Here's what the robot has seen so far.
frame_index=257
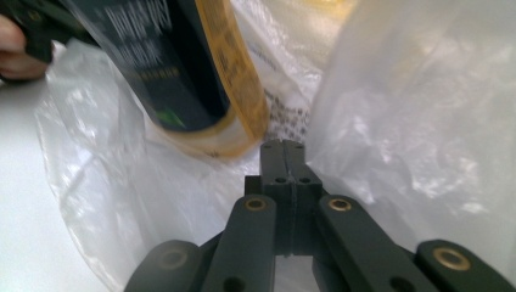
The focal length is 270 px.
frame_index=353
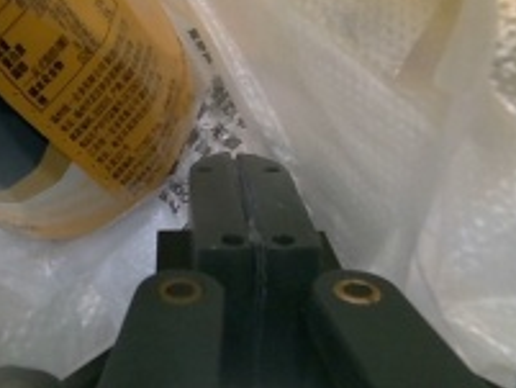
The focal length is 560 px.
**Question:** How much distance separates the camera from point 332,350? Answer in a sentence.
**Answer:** That's 6.6 centimetres.

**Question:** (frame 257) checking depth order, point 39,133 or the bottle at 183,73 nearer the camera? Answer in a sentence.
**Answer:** It looks like the bottle at 183,73 is nearer.

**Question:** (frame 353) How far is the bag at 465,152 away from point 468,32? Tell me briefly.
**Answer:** Around 3.3 centimetres, point to point.

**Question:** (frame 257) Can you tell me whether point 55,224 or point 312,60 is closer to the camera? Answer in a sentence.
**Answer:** Point 55,224 is nearer the lens.

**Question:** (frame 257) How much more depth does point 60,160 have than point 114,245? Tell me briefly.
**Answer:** 4.2 centimetres, approximately.

